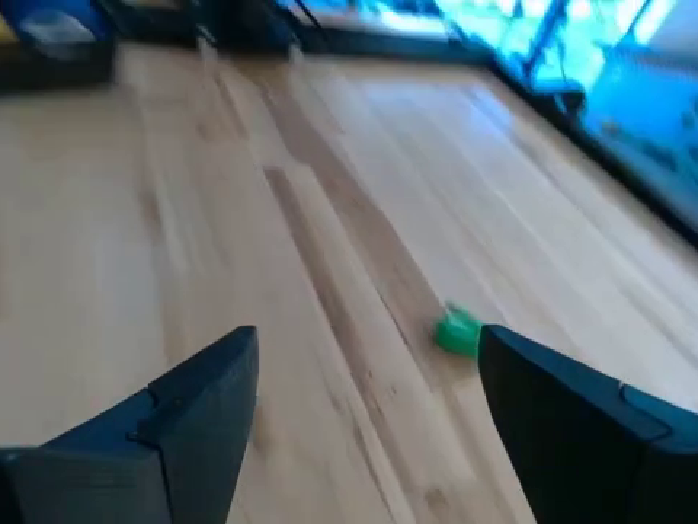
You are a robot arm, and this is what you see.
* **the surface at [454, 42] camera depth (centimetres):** 69.7
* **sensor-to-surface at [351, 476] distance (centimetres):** 24.0
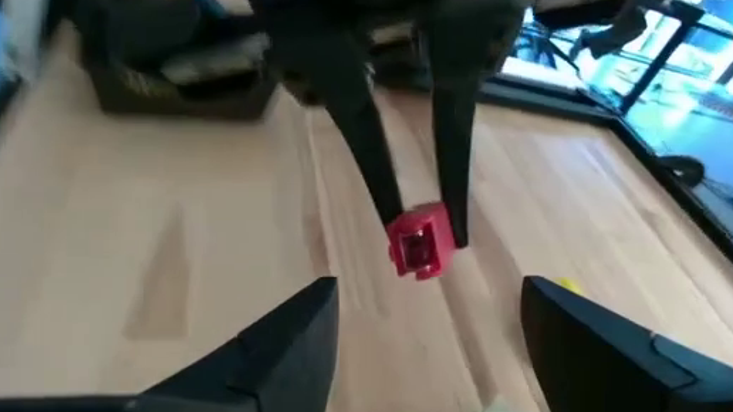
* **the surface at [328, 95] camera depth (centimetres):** 15.2
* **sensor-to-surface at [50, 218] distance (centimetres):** 30.4
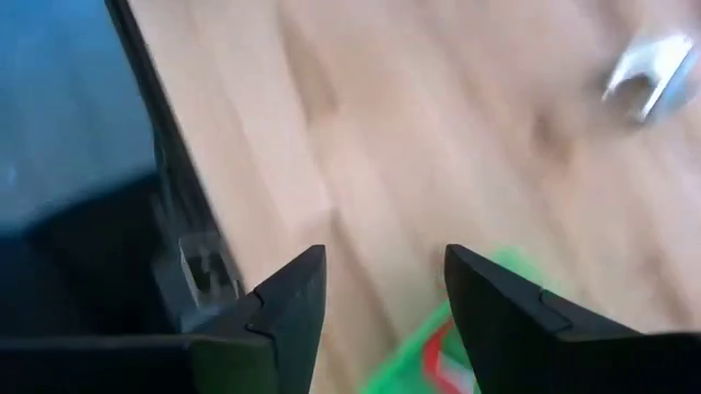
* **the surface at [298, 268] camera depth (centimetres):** 8.6
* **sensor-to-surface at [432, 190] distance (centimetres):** 25.2
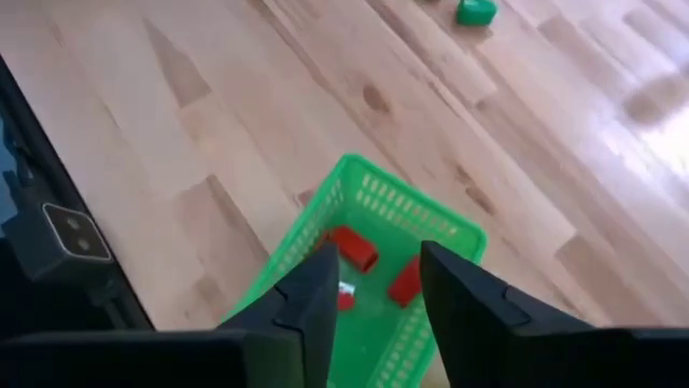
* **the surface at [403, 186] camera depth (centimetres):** 23.9
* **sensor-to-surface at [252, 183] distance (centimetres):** 28.9
